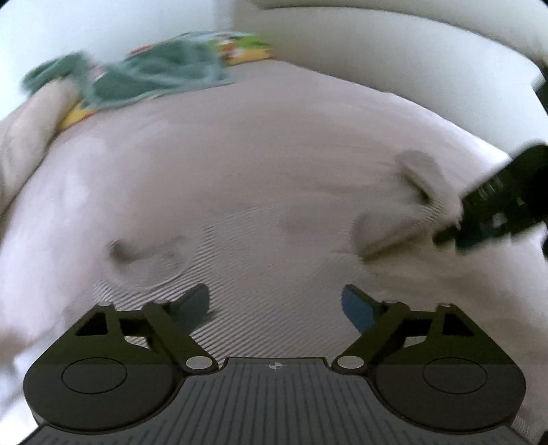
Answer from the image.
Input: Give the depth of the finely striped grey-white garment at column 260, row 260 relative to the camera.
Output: Approximately 26.7 centimetres.
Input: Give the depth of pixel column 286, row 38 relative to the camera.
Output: Approximately 90.1 centimetres.
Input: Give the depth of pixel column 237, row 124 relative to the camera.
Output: Approximately 49.9 centimetres.
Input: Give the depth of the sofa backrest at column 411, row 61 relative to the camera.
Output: Approximately 57.7 centimetres.
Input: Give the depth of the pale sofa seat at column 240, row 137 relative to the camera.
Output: Approximately 46.0 centimetres.
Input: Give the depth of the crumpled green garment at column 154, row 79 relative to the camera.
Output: Approximately 68.2 centimetres.
